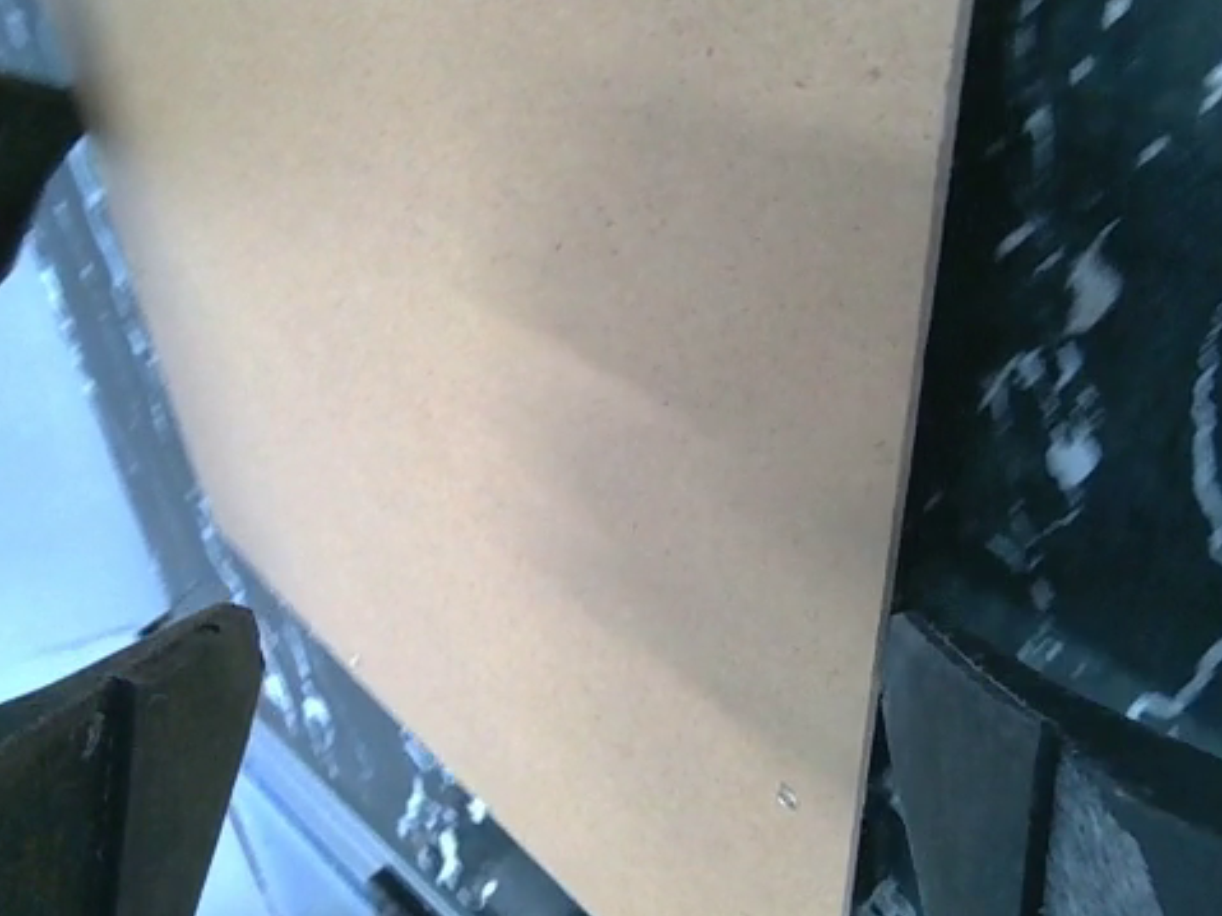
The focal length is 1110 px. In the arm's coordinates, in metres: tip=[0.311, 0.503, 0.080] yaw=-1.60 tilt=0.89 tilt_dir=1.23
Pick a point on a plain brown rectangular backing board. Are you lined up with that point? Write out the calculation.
Plain brown rectangular backing board: pixel (531, 118)
Where the gripper would land if lowered vertically: (791, 496)
Offset right in the picture ≈ -0.060 m
Offset up in the picture ≈ 0.045 m
Picture right, in the arm's axes = (cos(yaw), sin(yaw)) = (cos(-1.60), sin(-1.60)) = (-0.029, -1.000)
Picture up, in the arm's axes = (-sin(yaw), cos(yaw)) = (1.000, -0.029)
Move = offset right × picture right + offset up × picture up = -0.060 × (-0.029, -1.000) + 0.045 × (1.000, -0.029) = (0.047, 0.059) m
Goal = tip + move = (0.311, 0.503) + (0.047, 0.059) = (0.358, 0.562) m
Distance to move = √(0.047² + 0.059²) = 0.075 m
Lined up (within 0.02 m)? 0.075 ≥ 0.02, so no
